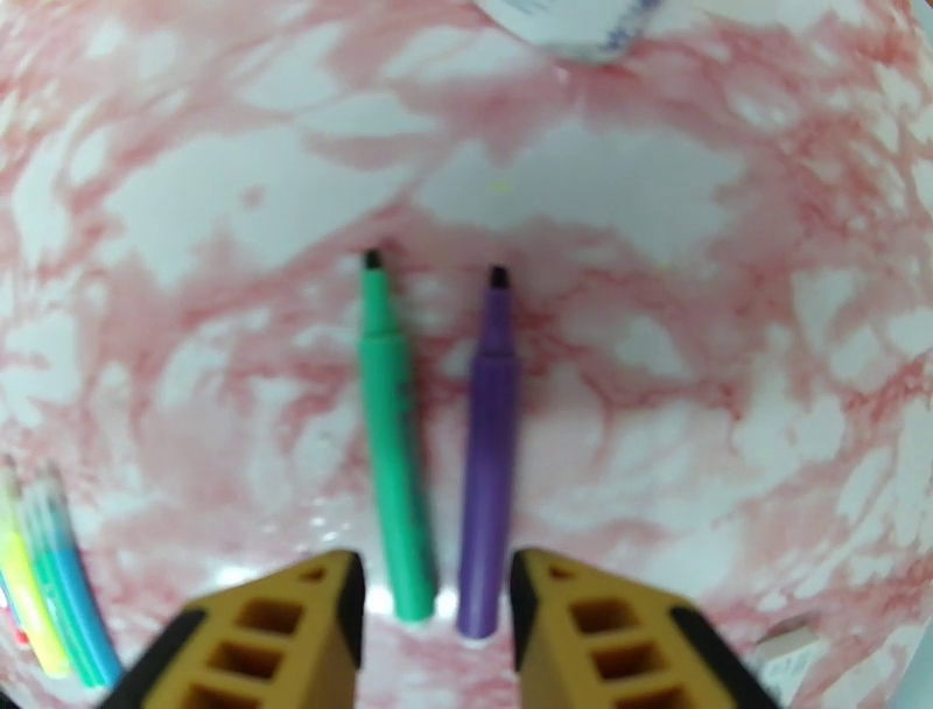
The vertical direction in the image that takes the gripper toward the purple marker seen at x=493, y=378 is up.
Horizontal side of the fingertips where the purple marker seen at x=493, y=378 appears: right
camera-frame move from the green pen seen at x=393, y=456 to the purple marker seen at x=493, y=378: 2.8 centimeters to the right, 2.3 centimeters up and 0.2 centimeters back
